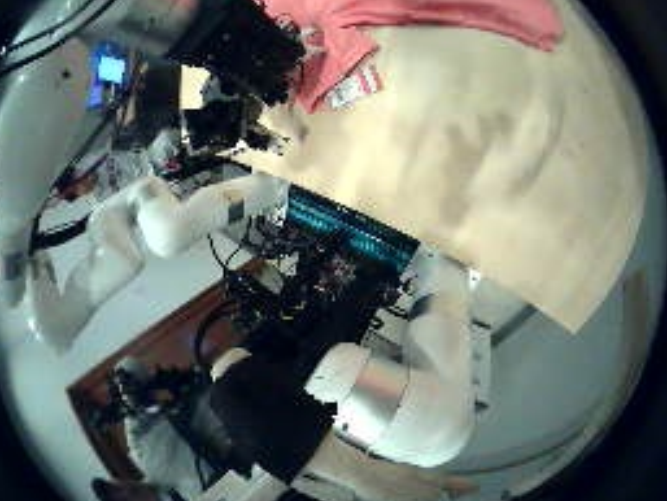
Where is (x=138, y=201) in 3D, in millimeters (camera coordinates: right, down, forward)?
(-345, -82, 238)

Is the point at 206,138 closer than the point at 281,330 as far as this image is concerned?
Yes

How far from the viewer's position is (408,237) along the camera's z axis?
1.249 ft

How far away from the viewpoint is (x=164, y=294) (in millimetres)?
1235

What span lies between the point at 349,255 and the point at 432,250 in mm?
192

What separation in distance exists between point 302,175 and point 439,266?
0.999ft

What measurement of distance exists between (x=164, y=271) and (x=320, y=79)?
195.7cm

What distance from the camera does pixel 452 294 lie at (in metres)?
0.259

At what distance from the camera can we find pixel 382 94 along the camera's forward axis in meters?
0.232

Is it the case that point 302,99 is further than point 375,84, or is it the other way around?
point 302,99

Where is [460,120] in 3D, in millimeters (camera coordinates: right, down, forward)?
(177, -167, 204)

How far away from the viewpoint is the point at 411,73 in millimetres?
198

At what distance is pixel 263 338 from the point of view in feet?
0.832

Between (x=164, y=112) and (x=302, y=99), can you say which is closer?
(x=302, y=99)

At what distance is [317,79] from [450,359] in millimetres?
412

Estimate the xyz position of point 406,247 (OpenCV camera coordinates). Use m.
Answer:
(0.148, -0.004, 0.391)

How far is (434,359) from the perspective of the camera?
0.183 m

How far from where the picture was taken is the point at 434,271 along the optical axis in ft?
1.024

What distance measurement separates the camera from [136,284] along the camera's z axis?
3.779ft

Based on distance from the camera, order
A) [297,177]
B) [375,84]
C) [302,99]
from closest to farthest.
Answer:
[375,84] < [302,99] < [297,177]

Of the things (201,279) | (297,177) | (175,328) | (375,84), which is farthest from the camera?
(201,279)

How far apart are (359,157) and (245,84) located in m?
0.203

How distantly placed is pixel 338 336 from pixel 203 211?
30.9 cm
